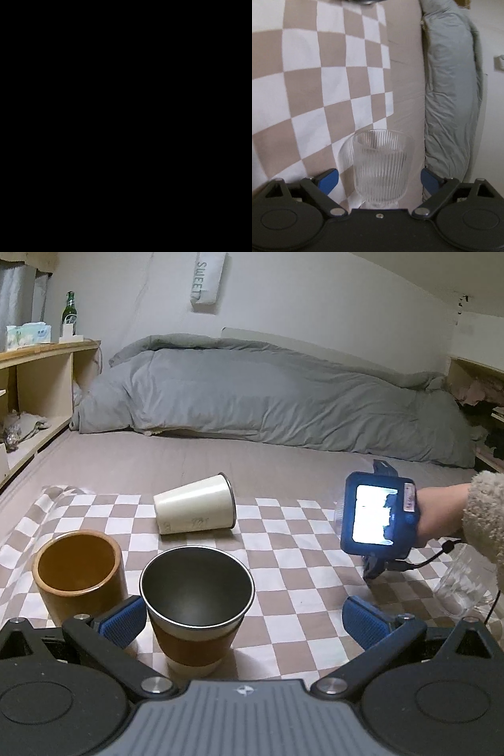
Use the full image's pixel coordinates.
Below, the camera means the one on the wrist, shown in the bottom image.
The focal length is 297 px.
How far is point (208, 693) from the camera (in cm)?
5.9
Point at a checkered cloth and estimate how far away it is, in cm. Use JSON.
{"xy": [305, 557], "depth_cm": 41.8}
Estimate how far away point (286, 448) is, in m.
1.048
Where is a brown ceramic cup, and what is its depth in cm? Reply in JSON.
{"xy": [80, 569], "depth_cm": 22.1}
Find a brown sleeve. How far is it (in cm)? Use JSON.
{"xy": [197, 642], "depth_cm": 19.6}
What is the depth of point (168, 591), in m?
0.239
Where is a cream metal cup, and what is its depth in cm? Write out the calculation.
Position in the image: (196, 507)
Edge pixels: (155, 509), (234, 500)
Apparent size = √((234 - 155)² + (509 - 500)²) = 80 px
Real size ≈ 10.8 cm
Depth = focal length × real size / apparent size = 297 × 10.8 / 80 = 40.1 cm
